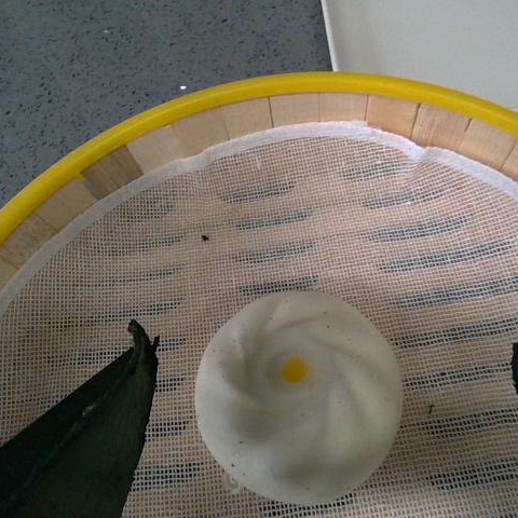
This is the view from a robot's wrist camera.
- Which way, right or left, should the pale woven cloth liner at column 458, row 261 be shifted to be centred horizontally in the image?
- Left
- Does pushing the gripper 2 cm ahead make its fingertips undershoot the pale woven cloth liner at column 458, row 261?
- Yes
